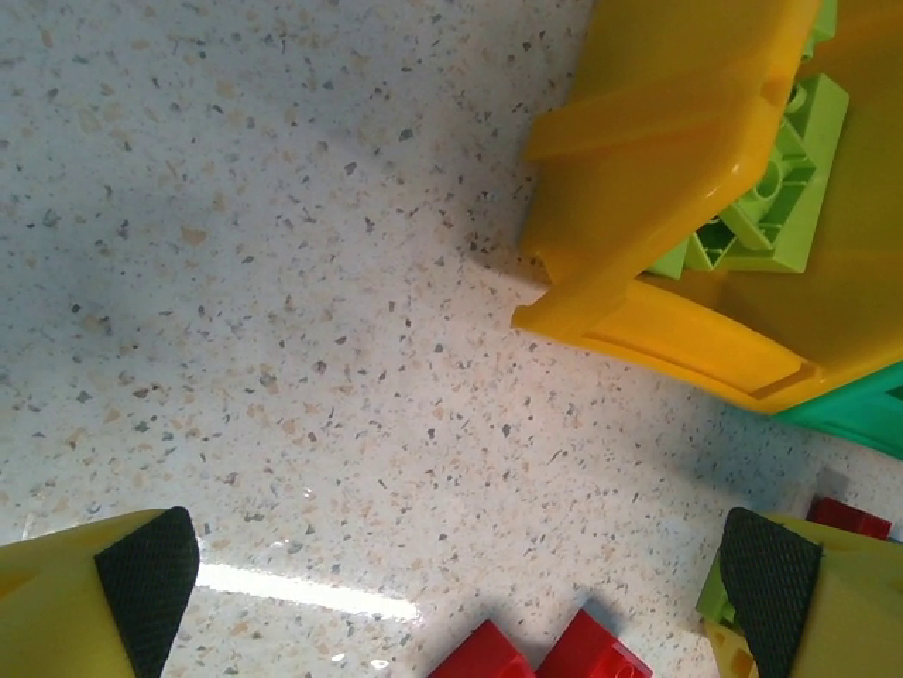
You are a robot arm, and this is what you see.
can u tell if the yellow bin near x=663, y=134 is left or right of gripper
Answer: Right.
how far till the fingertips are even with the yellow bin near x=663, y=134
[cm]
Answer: Approx. 5.9 centimeters.
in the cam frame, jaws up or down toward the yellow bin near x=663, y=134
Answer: Up.
